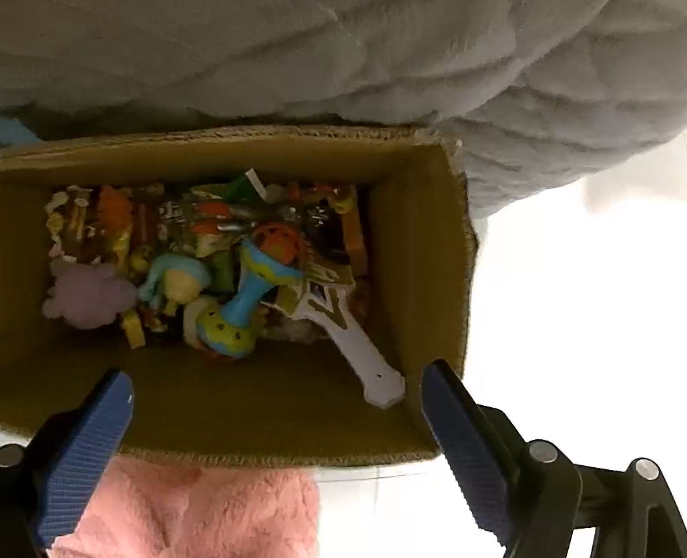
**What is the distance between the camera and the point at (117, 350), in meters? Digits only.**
0.407

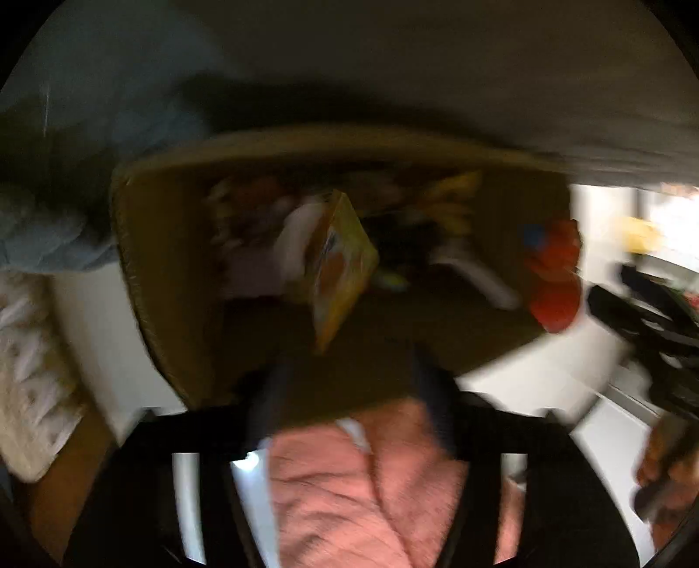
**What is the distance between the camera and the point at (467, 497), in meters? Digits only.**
0.046

